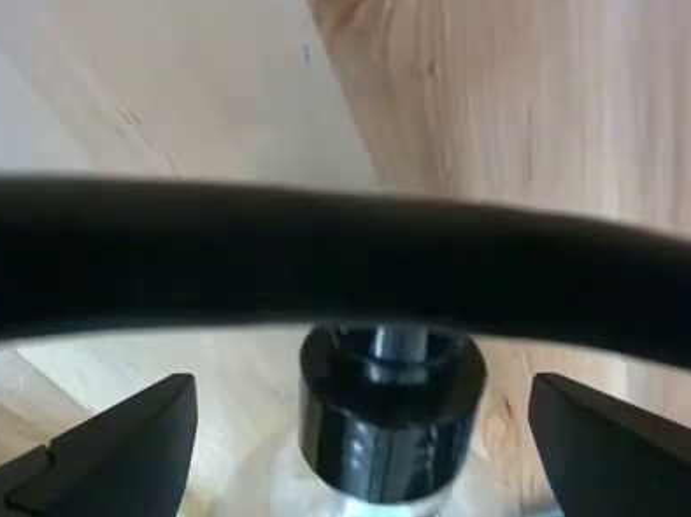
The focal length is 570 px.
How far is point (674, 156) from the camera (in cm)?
11.0
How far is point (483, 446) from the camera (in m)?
0.17
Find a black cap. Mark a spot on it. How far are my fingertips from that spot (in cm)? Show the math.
Where the fingertips would meet: at (368, 404), depth ≈ 11.0 cm
Black cap: at (384, 428), depth ≈ 8.6 cm
Ahead = object depth - fingertip depth = 8.6 - 11.0 = -2.4 cm
Right of the fingertips ≈ 0.0 cm
Down from the fingertips ≈ 0.0 cm
Total distance = √(ahead² + right² + down²) = √((-2.4)² + 0.0² + 0.0²) = 2.4 cm
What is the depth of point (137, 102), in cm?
9.1
